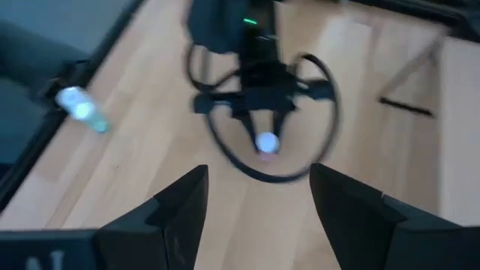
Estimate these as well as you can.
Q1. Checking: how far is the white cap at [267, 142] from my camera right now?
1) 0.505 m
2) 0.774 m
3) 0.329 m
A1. 3

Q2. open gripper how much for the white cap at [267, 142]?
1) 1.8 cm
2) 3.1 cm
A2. 2

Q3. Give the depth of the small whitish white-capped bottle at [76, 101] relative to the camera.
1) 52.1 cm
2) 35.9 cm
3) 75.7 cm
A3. 2

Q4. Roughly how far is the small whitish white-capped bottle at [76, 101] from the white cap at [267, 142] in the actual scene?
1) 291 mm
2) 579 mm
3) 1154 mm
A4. 1

